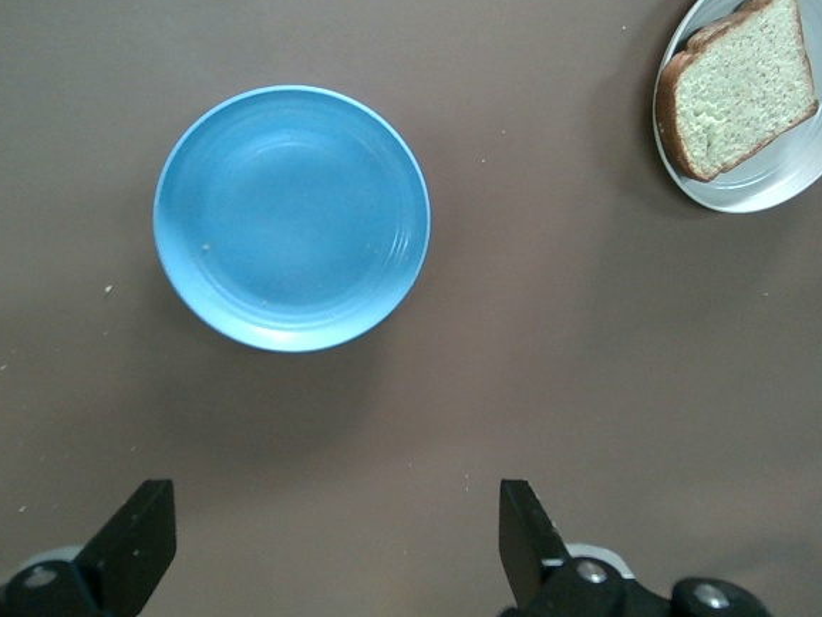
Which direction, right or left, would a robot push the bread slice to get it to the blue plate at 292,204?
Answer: left
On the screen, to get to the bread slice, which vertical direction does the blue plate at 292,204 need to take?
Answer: up
